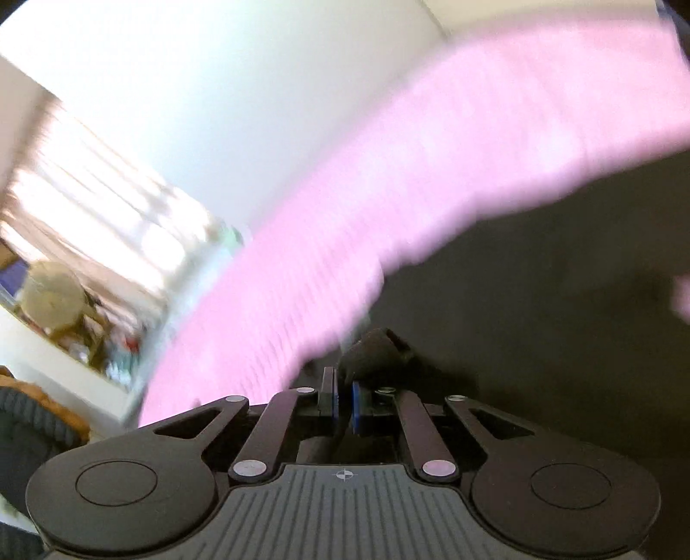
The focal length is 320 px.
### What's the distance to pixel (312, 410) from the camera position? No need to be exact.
Roughly 96 mm

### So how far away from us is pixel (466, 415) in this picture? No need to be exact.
Roughly 80 mm

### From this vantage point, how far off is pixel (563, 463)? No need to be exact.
Roughly 51 mm

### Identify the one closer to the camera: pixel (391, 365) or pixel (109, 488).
Pixel (109, 488)

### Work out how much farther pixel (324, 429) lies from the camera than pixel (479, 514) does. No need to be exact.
Roughly 54 mm

